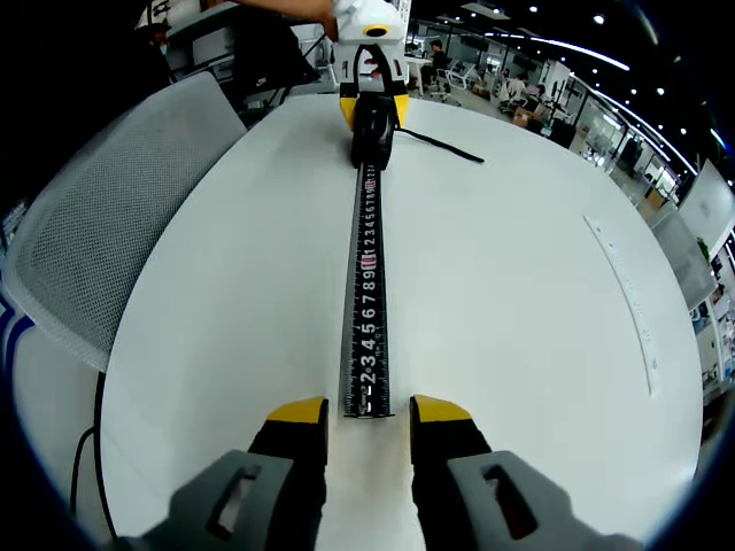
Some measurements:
Pixel [373, 224] lies at roughly 19.4 cm from the camera.
Pixel [439, 86] lies at roughly 317.3 cm from the camera.
Pixel [393, 468] lies at roughly 10.7 cm from the camera.
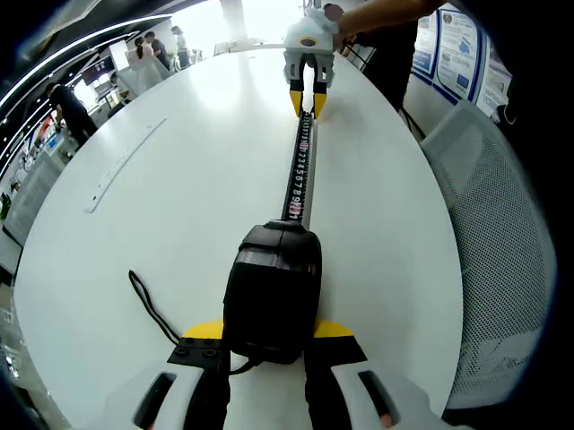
Pixel [344, 247] lies at roughly 17.7 cm from the camera.
Pixel [384, 146] lies at roughly 26.0 cm from the camera.
Pixel [437, 241] lies at roughly 17.1 cm from the camera.
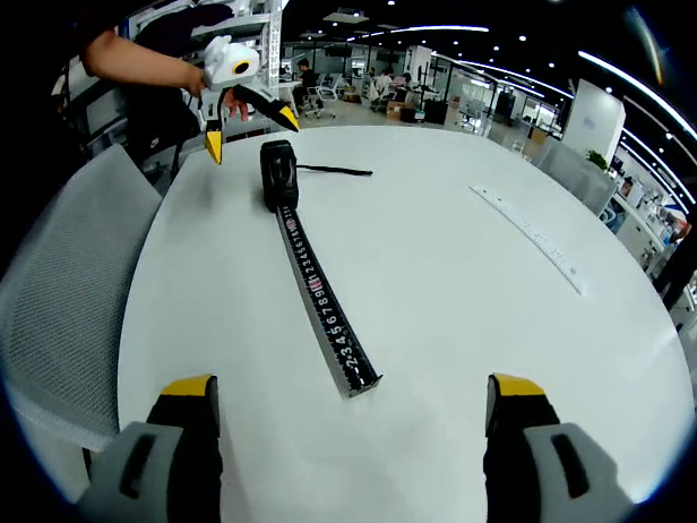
Pixel [285, 94] lies at roughly 341.5 cm from the camera.
Pixel [502, 86] lies at roughly 369.1 cm from the camera.
Pixel [364, 142] lies at roughly 55.0 cm from the camera.
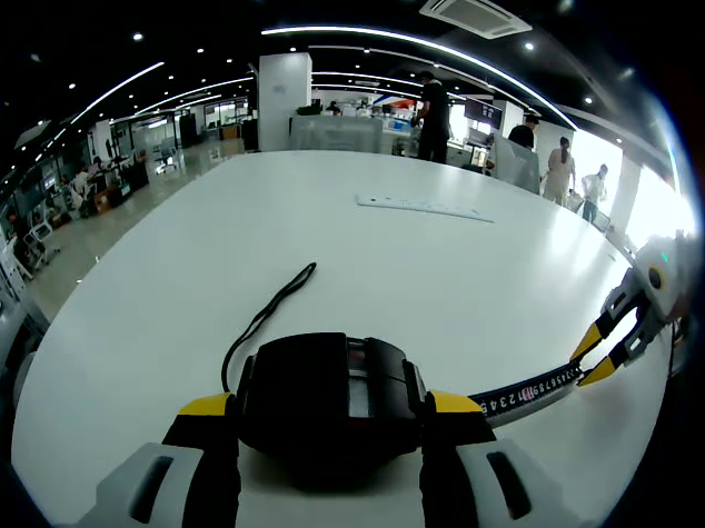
Pixel [378, 97] lies at roughly 495.4 cm from the camera.
Pixel [196, 361] lies at roughly 14.2 cm from the camera.
Pixel [264, 121] lies at roughly 418.6 cm from the camera.
